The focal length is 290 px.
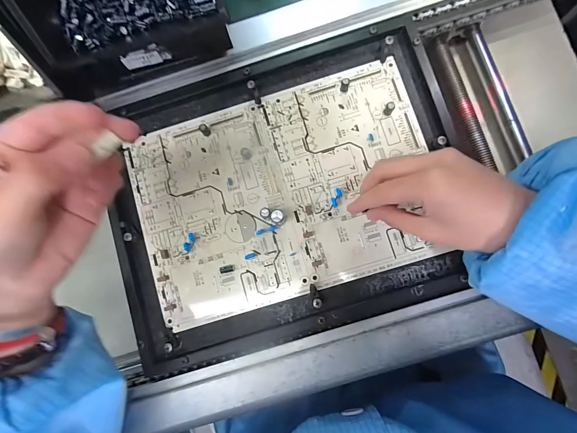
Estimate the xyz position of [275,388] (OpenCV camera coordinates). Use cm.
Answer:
(-1.1, 15.0, 24.3)

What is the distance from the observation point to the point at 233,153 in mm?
289

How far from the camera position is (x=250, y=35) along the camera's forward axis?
0.293 metres

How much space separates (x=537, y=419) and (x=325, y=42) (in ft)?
1.216

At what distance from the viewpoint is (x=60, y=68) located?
23.9cm

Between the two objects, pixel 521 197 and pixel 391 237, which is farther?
pixel 391 237

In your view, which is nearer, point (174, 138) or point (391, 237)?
point (391, 237)

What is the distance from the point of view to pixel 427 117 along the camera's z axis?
279mm

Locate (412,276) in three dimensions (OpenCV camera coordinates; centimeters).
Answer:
(11.4, 5.6, 25.9)

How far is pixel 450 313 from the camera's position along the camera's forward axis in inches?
9.56

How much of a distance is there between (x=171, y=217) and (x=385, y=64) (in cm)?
26.0

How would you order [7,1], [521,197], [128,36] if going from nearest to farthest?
[521,197] → [7,1] → [128,36]

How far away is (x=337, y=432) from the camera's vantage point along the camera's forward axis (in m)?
0.220

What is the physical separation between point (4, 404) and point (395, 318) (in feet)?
0.879

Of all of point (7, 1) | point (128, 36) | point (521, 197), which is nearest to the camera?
point (521, 197)

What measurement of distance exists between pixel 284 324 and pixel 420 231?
144 mm

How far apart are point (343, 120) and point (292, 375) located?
24.2cm

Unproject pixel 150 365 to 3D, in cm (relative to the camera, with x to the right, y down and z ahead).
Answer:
(-12.4, 13.5, 25.4)

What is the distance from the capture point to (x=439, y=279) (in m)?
0.256

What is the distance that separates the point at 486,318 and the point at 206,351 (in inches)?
9.80

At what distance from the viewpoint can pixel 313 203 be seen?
0.905ft

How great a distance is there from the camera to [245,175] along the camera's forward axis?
28.5 centimetres

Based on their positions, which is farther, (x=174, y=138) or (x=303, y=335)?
(x=174, y=138)
